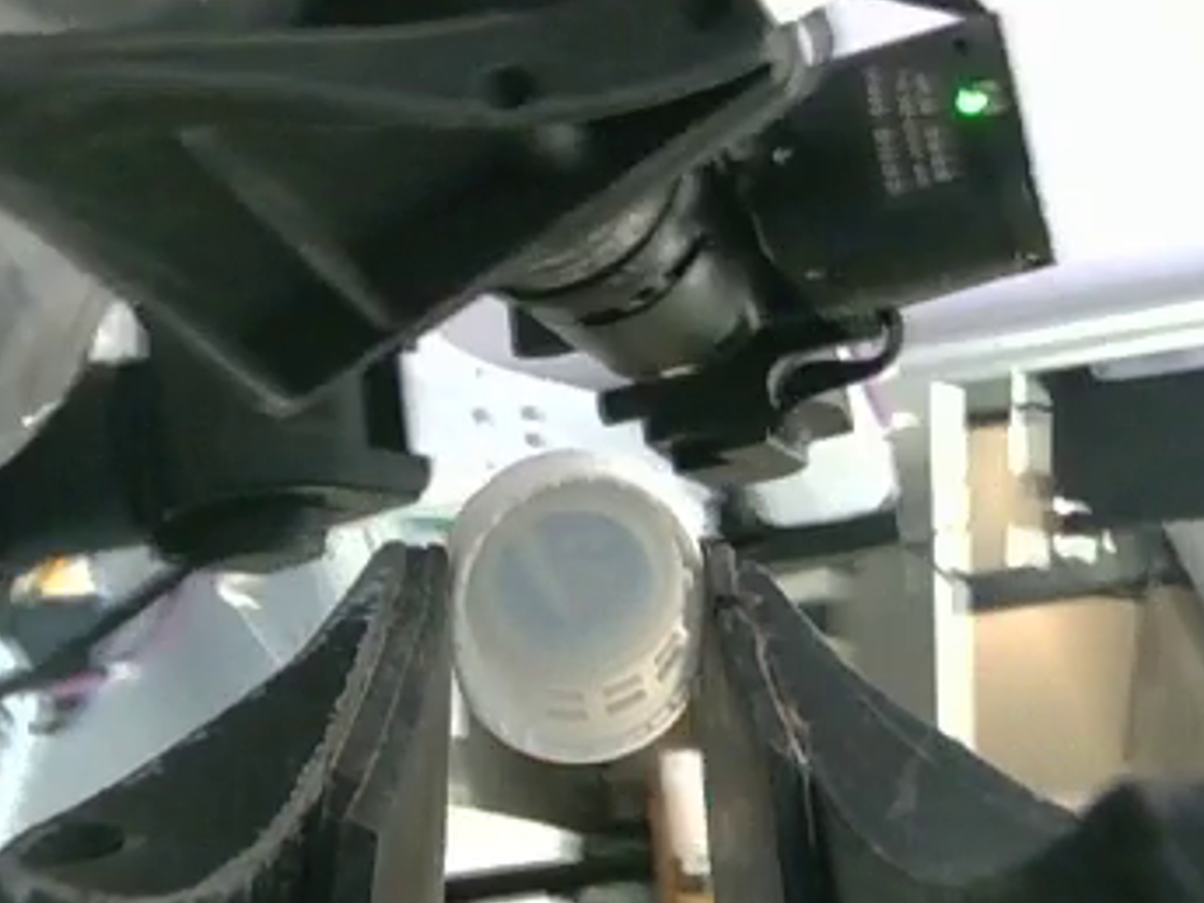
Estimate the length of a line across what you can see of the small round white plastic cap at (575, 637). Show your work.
True size ≈ 3.2 cm
Opposite edges: (575, 453), (575, 764)
Size in the image = 764 - 453 = 311 px
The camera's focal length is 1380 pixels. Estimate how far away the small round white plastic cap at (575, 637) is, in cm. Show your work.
Depth = focal length · true size / size in the image = 1380 · 3.2 / 311 = 14.2 cm
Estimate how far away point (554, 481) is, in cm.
14.6
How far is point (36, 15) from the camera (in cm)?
18.3
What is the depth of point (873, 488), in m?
0.566
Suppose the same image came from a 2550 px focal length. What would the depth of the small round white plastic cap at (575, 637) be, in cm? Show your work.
Depth = focal length · true size / size in the image = 2550 · 3.2 / 311 = 26.2 cm
